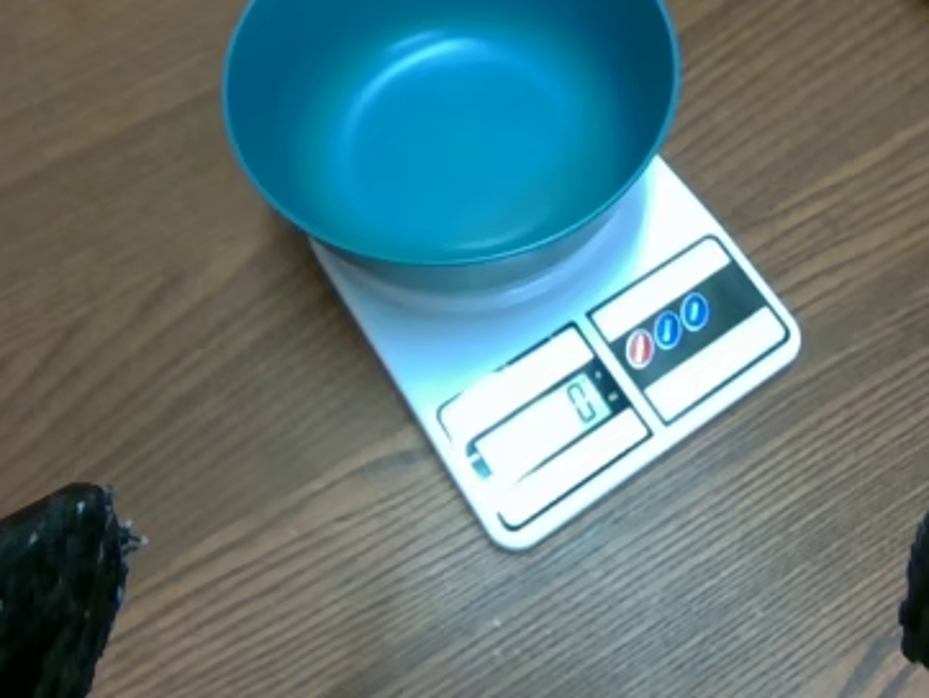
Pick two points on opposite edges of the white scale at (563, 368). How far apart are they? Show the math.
Physical size ≈ 15.3 cm
Opposite edges: (410, 406), (706, 208)
Apparent size = √((706 − 410)² + (406 − 208)²) = 356 px
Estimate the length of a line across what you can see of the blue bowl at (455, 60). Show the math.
Physical size ≈ 16.6 cm
Opposite edges: (224, 82), (676, 82)
Apparent size = 676 − 224 = 452 px
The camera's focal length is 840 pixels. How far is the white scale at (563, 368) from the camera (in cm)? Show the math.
Distance from the camera = focal length × physical size ÷ apparent size = 840 × 15.3 ÷ 356 = 36.1 cm
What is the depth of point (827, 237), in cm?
38.6
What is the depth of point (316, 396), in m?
0.355
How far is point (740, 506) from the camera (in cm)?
33.1
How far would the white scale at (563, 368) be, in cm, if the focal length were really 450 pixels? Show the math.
Distance from the camera = focal length × physical size ÷ apparent size = 450 × 15.3 ÷ 356 = 19.3 cm
